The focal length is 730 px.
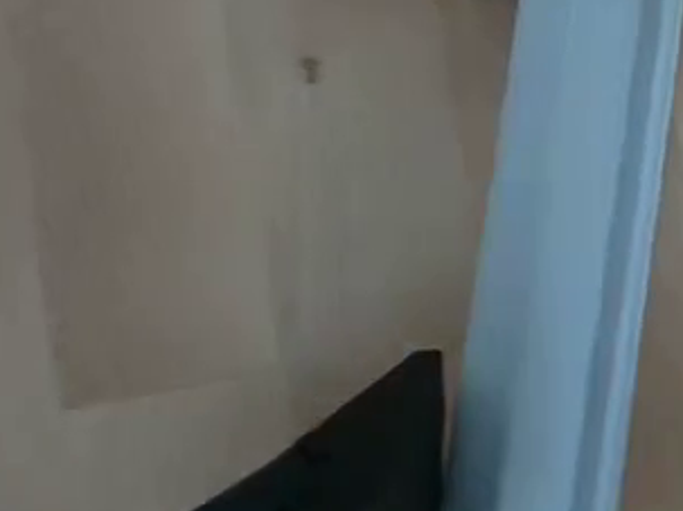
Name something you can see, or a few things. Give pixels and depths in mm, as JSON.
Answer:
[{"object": "white strip", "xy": [562, 194], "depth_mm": 101}]

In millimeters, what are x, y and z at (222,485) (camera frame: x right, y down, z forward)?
(-23, 45, 152)

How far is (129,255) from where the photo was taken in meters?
0.161

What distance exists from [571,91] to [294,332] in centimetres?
7.7

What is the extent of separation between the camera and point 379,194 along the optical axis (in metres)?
0.153

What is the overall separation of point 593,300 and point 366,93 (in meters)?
0.074

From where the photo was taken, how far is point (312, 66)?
15.8cm

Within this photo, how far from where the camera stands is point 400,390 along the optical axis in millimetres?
92

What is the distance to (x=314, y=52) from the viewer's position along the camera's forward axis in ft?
0.521

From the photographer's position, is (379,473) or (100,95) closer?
(379,473)

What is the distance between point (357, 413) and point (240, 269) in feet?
0.247

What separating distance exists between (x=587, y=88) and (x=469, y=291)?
56 millimetres

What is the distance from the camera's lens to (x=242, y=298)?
15.6 centimetres

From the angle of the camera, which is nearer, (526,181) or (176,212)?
(526,181)

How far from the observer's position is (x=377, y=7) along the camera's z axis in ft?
0.516

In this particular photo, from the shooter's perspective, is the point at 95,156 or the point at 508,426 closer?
the point at 508,426

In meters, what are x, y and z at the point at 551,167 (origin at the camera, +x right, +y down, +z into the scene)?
(0.029, -0.012, 0.101)

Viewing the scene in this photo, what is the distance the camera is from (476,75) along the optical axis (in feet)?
0.498
